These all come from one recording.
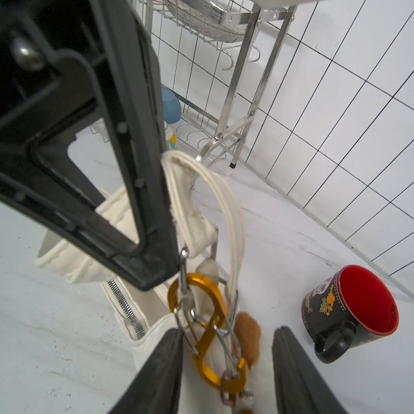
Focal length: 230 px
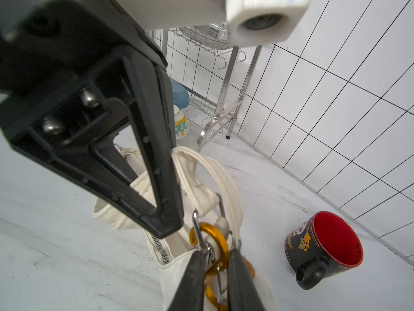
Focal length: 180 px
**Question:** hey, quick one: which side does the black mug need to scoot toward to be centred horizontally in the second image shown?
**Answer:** Left.

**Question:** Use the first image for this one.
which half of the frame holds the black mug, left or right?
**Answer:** Right.

